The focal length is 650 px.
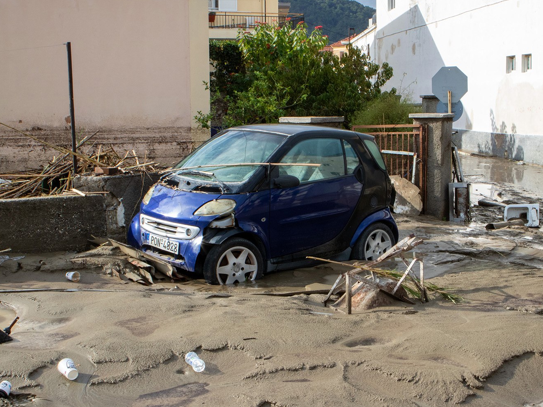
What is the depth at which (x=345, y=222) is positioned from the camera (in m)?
7.37

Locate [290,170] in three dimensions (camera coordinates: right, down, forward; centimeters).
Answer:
(21, -36, 705)

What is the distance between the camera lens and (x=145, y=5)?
13979 millimetres

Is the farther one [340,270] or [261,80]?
[261,80]

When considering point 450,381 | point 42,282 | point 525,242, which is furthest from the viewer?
point 525,242

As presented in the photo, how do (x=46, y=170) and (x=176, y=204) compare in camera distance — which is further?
(x=46, y=170)

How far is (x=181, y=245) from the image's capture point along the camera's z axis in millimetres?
6551

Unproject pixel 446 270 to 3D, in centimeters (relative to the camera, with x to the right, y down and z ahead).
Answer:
(193, 75, 714)

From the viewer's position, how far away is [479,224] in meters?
10.7

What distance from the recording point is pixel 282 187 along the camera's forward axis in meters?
6.84

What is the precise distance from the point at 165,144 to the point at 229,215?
819cm

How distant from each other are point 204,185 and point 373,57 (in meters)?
33.0

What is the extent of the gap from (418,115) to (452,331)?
6.63 metres

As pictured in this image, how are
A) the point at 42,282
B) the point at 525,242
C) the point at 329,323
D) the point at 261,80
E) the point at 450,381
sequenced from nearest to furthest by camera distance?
the point at 450,381
the point at 329,323
the point at 42,282
the point at 525,242
the point at 261,80

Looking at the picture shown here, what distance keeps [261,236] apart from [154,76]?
8.39m

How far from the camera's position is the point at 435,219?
10.9 metres

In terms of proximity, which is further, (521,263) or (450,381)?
(521,263)

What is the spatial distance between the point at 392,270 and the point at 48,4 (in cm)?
1060

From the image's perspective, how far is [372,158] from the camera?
7692 millimetres

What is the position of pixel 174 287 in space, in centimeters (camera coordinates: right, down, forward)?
(-93, 81, 638)

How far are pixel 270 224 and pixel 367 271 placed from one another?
1117 mm

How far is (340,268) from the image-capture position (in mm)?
7304

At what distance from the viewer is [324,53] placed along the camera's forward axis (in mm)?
14830
